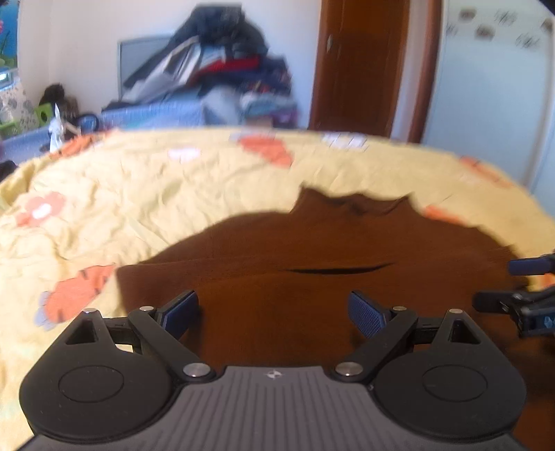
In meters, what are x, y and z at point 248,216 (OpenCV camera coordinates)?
(-0.025, -0.015, 0.270)

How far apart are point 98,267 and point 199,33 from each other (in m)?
1.784

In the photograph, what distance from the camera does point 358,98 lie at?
2.156m

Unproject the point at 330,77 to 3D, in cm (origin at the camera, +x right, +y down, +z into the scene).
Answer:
(52.1, -139.4, 202.5)

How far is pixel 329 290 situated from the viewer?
194mm

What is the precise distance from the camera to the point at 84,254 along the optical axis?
0.209 metres

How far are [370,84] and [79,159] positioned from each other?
98.08 inches

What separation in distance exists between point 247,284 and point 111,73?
259.7cm

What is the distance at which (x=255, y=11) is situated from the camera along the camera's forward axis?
1.587m

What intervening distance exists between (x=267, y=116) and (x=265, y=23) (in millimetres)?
899

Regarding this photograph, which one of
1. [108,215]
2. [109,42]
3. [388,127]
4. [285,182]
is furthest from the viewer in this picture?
[388,127]

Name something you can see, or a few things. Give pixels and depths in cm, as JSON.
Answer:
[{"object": "yellow bedsheet", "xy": [138, 194], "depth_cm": 29.6}, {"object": "small brown sweater", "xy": [312, 243], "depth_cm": 24.4}]

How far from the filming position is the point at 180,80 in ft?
4.430

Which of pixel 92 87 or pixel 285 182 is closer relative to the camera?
pixel 285 182

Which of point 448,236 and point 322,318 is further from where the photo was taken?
point 448,236

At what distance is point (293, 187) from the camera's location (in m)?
0.343

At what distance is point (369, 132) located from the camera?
7.740 ft

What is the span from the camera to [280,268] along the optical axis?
0.211 metres
